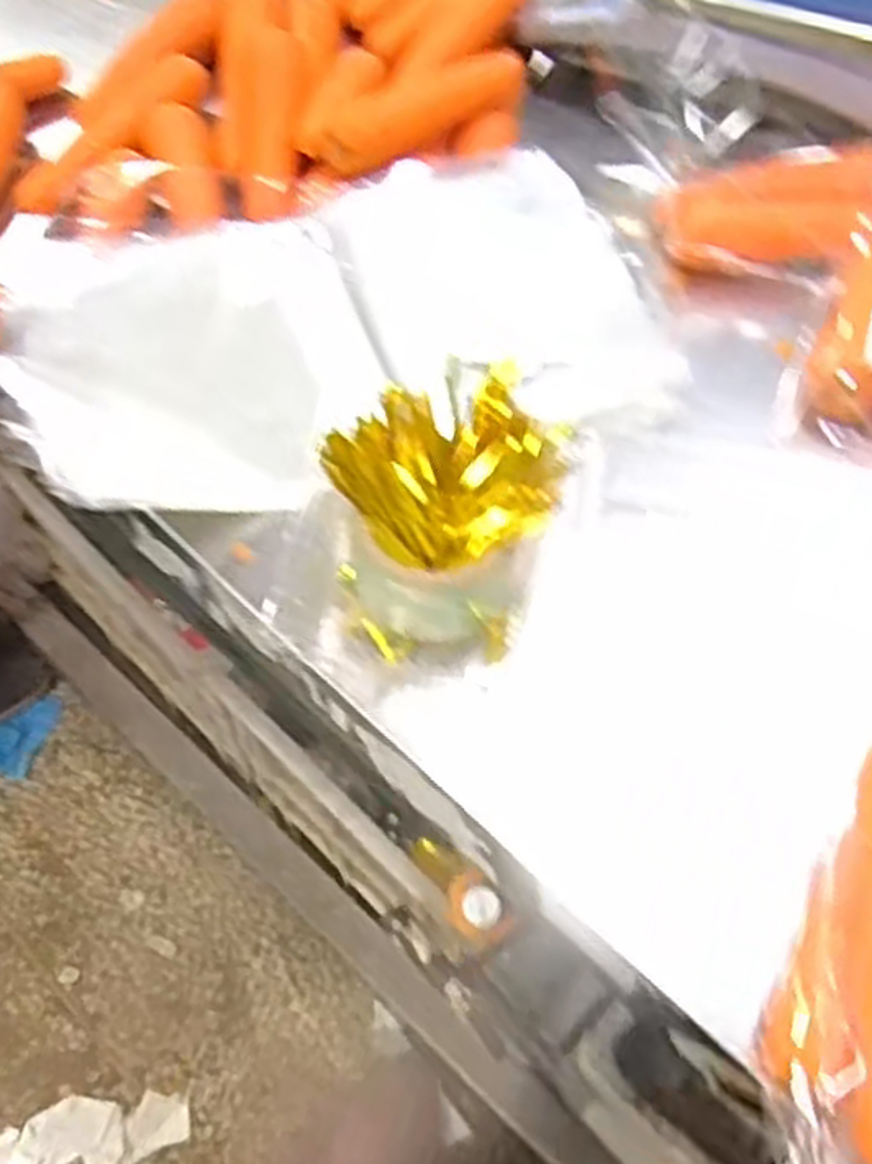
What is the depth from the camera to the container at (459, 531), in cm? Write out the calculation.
Opposite edges: (451, 360), (451, 654)
True size across the view ≈ 15.7 cm
Apparent size = 654 − 360 = 294 px
Focal length ≈ 1100 px
Distance = focal length × true size ÷ apparent size = 1100 × 15.7 ÷ 294 = 58.7 cm
